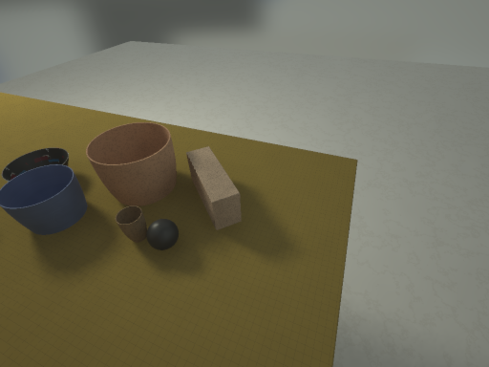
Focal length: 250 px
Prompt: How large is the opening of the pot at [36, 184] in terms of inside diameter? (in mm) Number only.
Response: 126

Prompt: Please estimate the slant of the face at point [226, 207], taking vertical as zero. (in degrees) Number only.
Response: 0

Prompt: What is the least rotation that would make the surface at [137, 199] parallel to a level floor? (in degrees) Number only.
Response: 79

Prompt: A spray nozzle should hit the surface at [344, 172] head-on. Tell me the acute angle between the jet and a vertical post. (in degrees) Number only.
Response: 0

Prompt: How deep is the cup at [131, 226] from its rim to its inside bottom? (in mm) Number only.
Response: 56

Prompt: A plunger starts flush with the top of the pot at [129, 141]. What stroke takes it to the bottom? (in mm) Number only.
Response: 120

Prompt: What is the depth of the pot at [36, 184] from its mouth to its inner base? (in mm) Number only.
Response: 81

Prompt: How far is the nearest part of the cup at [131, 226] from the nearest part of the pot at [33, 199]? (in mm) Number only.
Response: 118

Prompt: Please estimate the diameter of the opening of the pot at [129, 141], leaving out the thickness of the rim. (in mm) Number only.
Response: 165

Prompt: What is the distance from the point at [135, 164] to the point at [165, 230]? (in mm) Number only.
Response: 143

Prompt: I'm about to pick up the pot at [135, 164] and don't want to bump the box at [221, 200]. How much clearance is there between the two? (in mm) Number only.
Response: 26

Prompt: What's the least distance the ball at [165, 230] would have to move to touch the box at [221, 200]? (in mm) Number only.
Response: 68

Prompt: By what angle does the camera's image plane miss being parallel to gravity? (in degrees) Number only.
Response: 41

